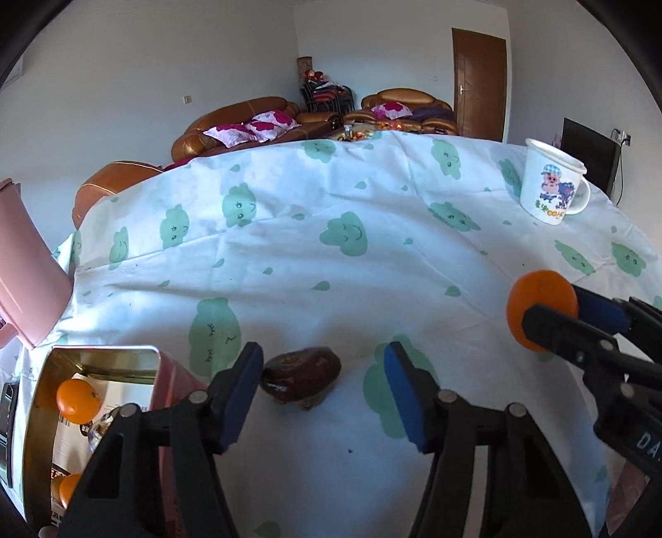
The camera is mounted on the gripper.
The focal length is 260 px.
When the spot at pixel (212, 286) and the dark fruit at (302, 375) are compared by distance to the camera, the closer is the dark fruit at (302, 375).
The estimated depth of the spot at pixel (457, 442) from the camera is 5 centimetres.
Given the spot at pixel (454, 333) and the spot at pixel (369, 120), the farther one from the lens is the spot at pixel (369, 120).
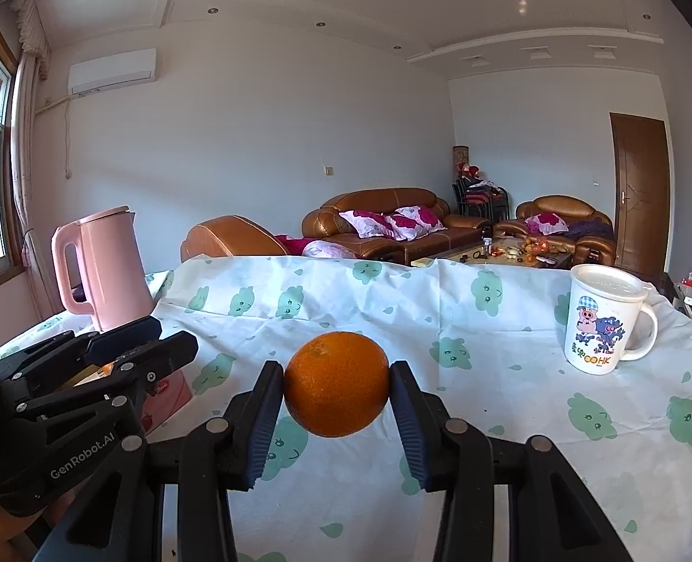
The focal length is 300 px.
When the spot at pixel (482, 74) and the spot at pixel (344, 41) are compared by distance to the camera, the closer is the spot at pixel (344, 41).
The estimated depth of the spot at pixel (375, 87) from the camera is 314 centimetres.
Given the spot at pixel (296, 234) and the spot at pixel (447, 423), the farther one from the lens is the spot at pixel (296, 234).
